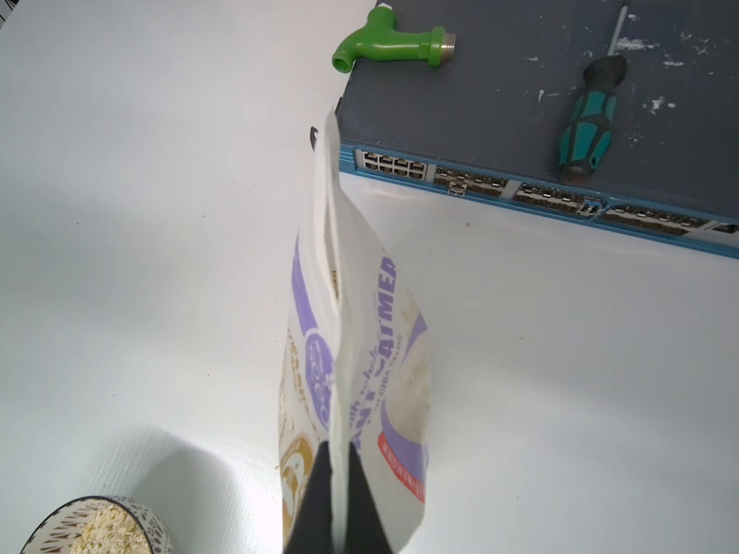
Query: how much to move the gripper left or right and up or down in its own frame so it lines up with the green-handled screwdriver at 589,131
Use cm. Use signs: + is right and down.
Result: [+17.2, -7.4]
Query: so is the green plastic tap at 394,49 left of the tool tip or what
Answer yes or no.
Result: No
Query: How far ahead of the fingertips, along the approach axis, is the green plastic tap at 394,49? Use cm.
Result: 27.0
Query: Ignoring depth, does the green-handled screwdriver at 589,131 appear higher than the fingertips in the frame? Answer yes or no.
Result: Yes
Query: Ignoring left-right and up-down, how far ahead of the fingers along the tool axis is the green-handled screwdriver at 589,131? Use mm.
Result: 174
